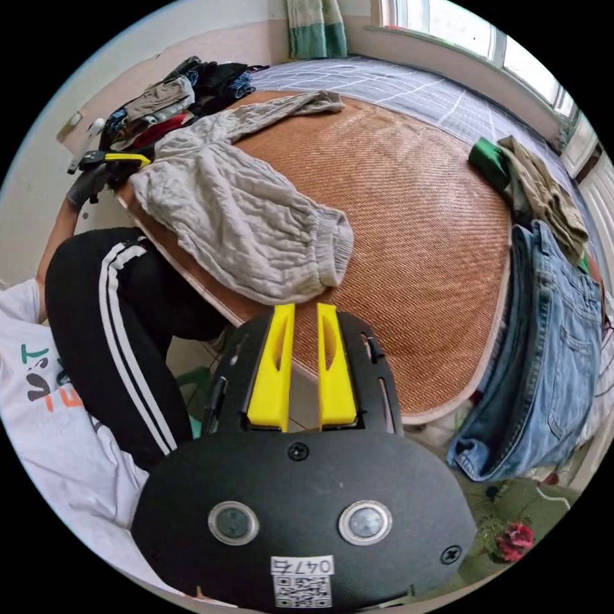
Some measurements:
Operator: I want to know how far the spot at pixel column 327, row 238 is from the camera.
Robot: 21.8 cm
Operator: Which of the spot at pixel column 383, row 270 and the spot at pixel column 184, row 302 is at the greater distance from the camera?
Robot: The spot at pixel column 184, row 302
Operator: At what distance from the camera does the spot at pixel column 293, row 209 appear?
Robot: 23.2 cm
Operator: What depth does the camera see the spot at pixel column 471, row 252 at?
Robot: 20.1 cm
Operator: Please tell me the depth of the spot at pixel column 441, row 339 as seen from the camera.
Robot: 18.4 cm
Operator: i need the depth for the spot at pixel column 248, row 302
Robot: 23.2 cm
